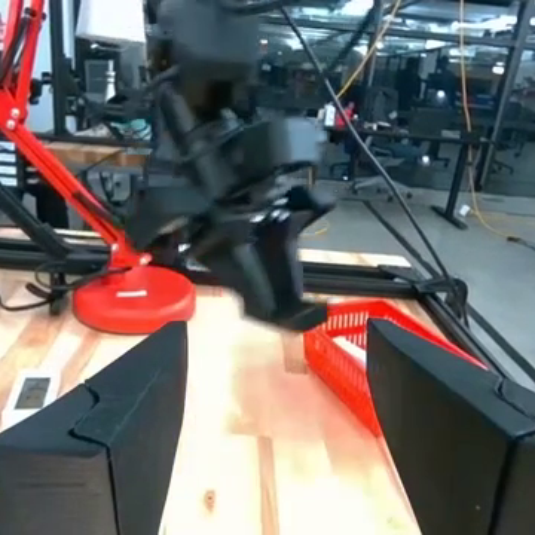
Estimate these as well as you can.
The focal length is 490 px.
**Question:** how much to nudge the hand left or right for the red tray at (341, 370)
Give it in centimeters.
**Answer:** right: 8.2

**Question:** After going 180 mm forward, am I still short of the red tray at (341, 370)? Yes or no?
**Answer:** yes

